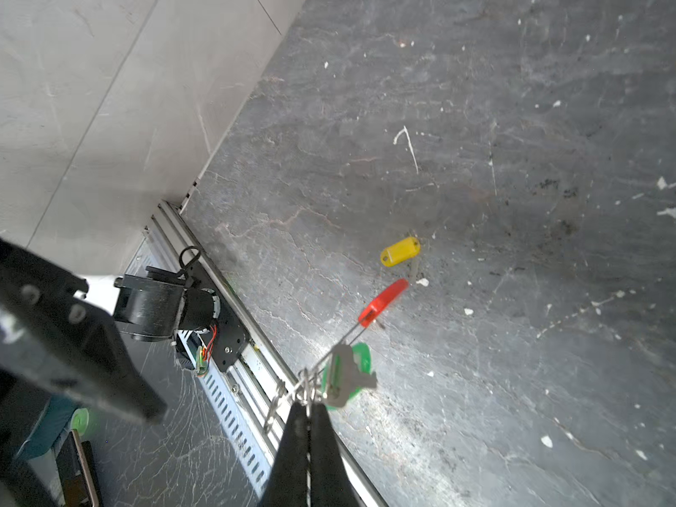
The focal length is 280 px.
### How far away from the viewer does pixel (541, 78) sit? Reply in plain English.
33.0 centimetres, roughly.

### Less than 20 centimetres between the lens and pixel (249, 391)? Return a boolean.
false

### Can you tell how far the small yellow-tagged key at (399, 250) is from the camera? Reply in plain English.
34.7 centimetres, roughly.

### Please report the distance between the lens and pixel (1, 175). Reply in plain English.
It's roughly 42.1 centimetres from the lens.

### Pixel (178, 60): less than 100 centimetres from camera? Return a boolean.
true

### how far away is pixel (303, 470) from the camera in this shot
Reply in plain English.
About 6.4 centimetres from the camera.

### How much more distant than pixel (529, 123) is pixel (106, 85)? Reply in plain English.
It's 13.8 centimetres farther away.

